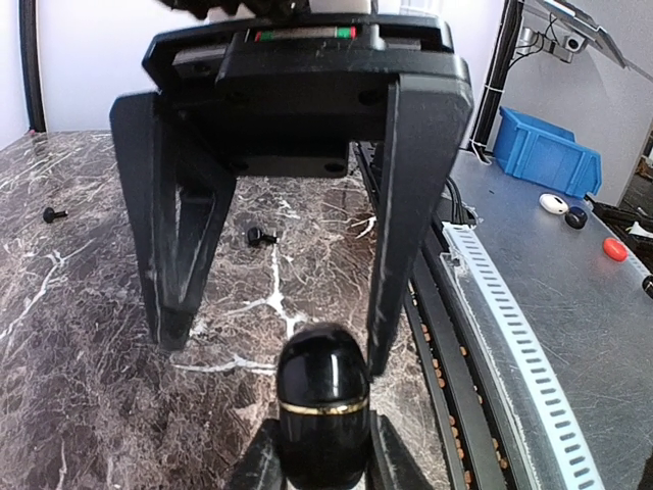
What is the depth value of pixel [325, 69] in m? 0.082 meters
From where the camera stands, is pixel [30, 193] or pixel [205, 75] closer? pixel [205, 75]
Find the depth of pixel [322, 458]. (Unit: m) 0.067 meters
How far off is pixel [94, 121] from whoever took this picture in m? 0.642 meters
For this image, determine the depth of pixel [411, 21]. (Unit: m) 0.084 meters
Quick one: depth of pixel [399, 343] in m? 0.264 meters
